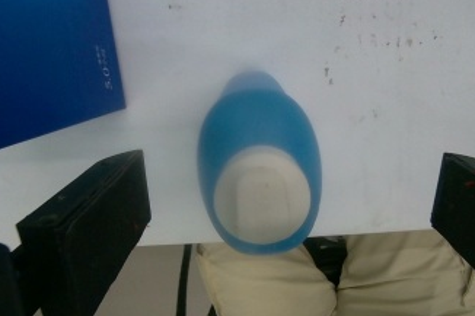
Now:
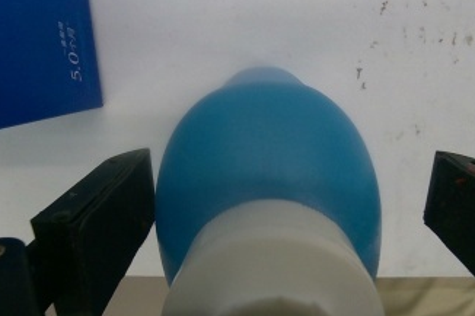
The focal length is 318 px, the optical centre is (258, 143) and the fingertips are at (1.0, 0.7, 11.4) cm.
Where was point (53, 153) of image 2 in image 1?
[86, 149]
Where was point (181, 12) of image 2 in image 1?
[185, 31]
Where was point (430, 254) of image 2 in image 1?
[393, 212]
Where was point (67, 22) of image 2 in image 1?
[101, 45]
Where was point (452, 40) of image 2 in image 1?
[397, 43]
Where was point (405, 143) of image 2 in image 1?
[366, 124]
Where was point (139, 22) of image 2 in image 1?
[152, 40]
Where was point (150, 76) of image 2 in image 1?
[163, 82]
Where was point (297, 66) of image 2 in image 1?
[278, 69]
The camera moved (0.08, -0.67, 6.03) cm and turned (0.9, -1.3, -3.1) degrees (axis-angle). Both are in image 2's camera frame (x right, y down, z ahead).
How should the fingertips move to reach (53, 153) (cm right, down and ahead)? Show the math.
In image 1: (86, 149)
Lens distortion: small
Without the rotation = (86, 149) rotated by (-0.9, 1.3, 3.1) degrees = (95, 145)
Disparity in x = 95 - 53 = 42 px
Pixels from centre = 95 - 258 = -163 px
Depth = (focal length * move right - pixels from centre * move ahead) / disparity = (318 * 0.08 - (-163) * 6.03) / 42 = (25.44 - (-982.89)) / 42 = 1008.33 / 42 = 24.0 cm
Right of the camera = (x - centre x) * depth / focal length = (53 - 258) * 24.0 / 318 = -15.5 cm
Down from the camera = (y - centre y) * depth / focal length = (153 - 143) * 24.0 / 318 = 0.8 cm
From the fingertips = (right, down, depth) - fingertips = (-15.5, 0.8, 24.0) - (1.0, 0.7, 11.4) = (-16.5, 0.1, 12.6) cm
Between the fingers? no
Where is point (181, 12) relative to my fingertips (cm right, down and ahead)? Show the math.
In image 1: (185, 31)
Lens distortion: small
Without the rotation = (185, 31) rotated by (-0.9, 1.3, 3.1) degrees = (199, 34)
Disparity in y = 34 - 12 = 22 px
Pixels from centre = 34 - 143 = -109 px
Depth = (focal length * move down - pixels from centre * move ahead) / disparity = (318 * (-0.67) - (-109) * 6.03) / 22 = (-213.06 - (-657.27)) / 22 = 444.21 / 22 = 20.2 cm
Right of the camera = (x - centre x) * depth / focal length = (181 - 258) * 20.2 / 318 = -4.9 cm
Down from the camera = (y - centre y) * depth / focal length = (12 - 143) * 20.2 / 318 = -8.3 cm
From the fingertips = (right, down, depth) - fingertips = (-4.9, -8.3, 20.2) - (1.0, 0.7, 11.4) = (-5.9, -9.0, 8.8) cm
Between the fingers? no
